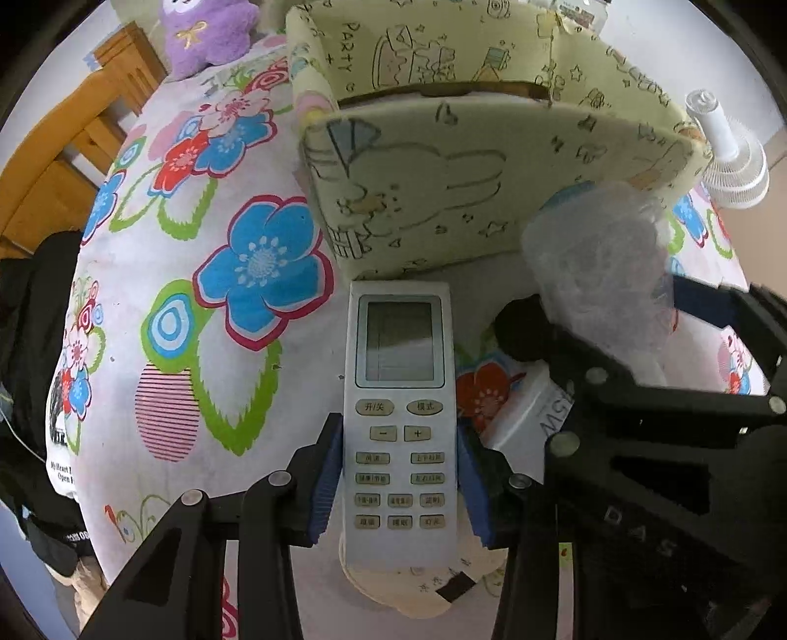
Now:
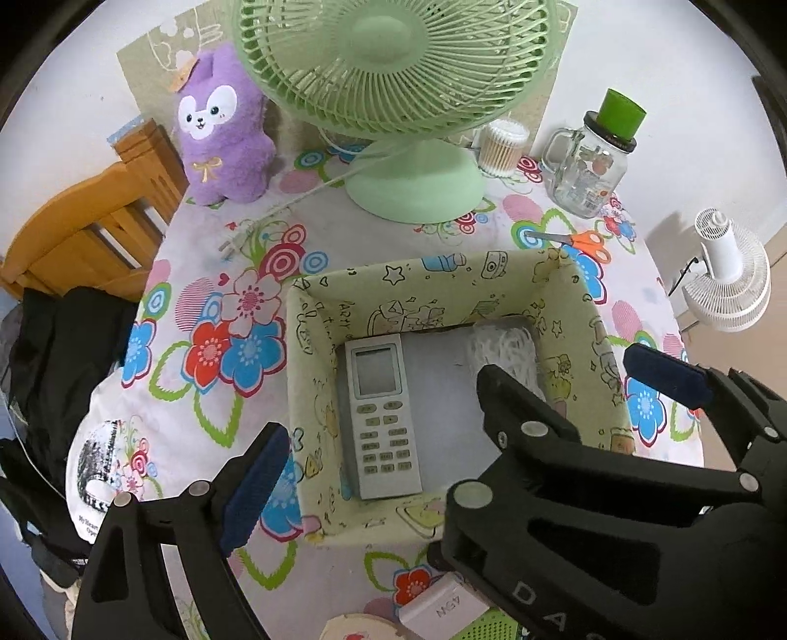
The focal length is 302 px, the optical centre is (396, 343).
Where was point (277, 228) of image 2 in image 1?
[263, 65]
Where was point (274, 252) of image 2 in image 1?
[261, 76]
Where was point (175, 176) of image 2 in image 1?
[153, 67]
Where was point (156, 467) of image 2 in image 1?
[102, 307]
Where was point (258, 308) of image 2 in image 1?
[244, 108]
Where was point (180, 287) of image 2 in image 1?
[156, 132]
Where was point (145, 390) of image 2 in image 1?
[105, 232]
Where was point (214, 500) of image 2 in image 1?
on the gripper
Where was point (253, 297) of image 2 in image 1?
[237, 104]
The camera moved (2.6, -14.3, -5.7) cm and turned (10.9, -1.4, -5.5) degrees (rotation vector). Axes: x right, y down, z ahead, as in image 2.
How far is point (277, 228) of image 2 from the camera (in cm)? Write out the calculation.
In image 1: (263, 65)
Lens distortion: too large to triangulate
Depth by eye ~ 31.5 cm
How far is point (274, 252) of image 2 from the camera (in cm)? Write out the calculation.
In image 1: (261, 76)
Lens distortion: too large to triangulate
Depth by eye ~ 30.2 cm
